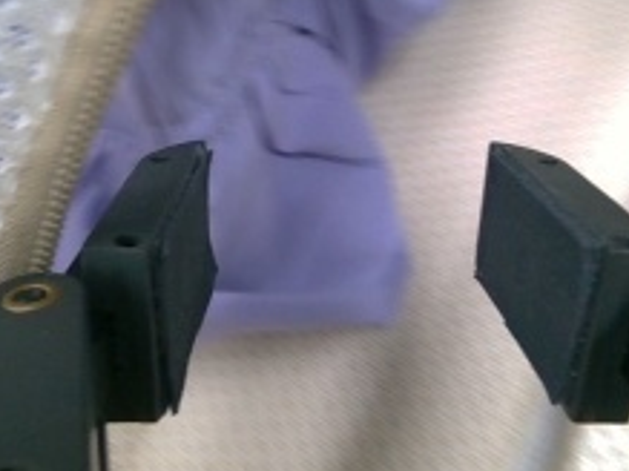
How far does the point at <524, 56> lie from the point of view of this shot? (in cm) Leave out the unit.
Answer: 16.2
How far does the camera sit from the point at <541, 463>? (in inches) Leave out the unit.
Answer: 5.3
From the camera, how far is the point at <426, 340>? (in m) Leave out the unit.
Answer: 0.145
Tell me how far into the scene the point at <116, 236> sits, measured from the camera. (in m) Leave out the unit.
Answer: 0.079
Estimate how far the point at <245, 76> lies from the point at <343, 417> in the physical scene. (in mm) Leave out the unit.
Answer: 95
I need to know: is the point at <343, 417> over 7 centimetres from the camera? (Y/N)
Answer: Y.
